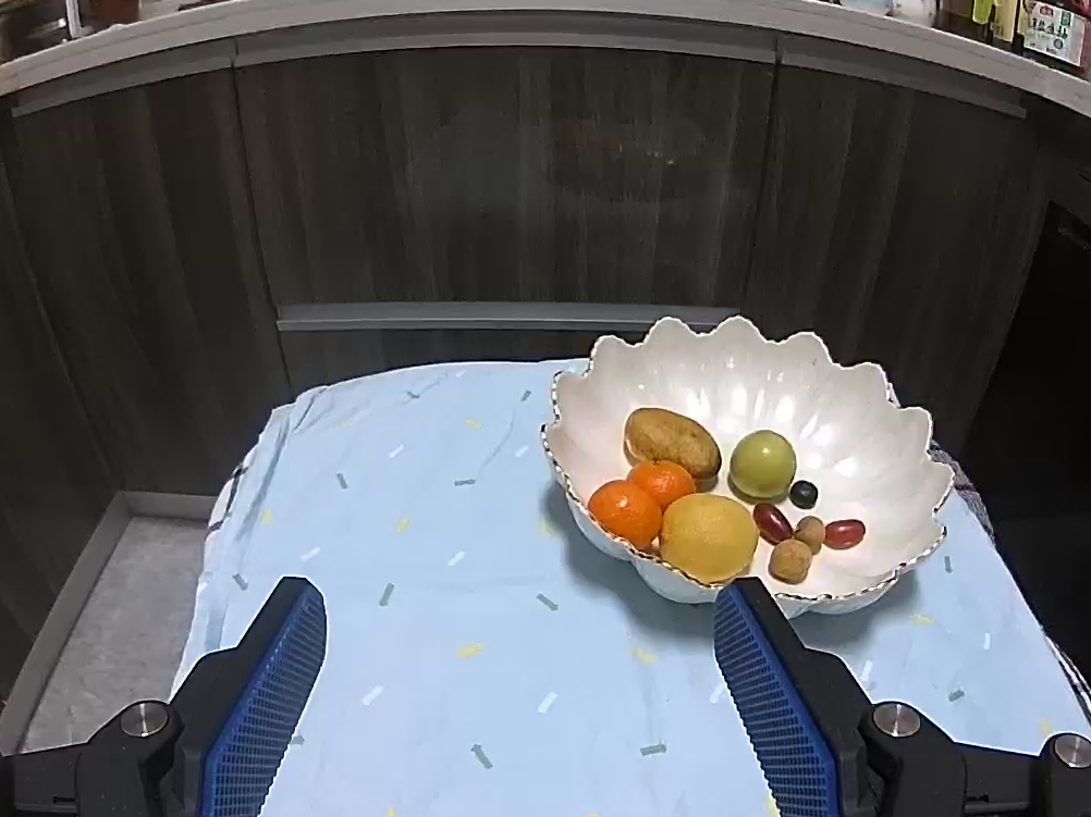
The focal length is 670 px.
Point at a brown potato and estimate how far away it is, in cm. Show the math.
Location: (657, 432)
Endpoints: (625, 427), (721, 460)
Span in pixels = √((721 - 625)² + (460 - 427)²) = 102 px
Real span ≈ 7.1 cm
Depth = focal length × real span / span in pixels = 670 × 7.1 / 102 = 46.6 cm
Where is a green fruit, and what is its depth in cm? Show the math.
Location: (765, 461)
Endpoints: (754, 498), (771, 430)
Span in pixels = √((771 - 754)² + (498 - 430)²) = 70 px
Real span ≈ 4.8 cm
Depth = focal length × real span / span in pixels = 670 × 4.8 / 70 = 45.9 cm
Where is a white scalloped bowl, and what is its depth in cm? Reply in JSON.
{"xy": [862, 446], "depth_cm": 46.0}
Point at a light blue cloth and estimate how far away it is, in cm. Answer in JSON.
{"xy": [524, 766], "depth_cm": 30.7}
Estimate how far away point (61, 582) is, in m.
0.83
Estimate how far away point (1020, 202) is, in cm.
66.0
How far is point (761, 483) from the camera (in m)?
0.44
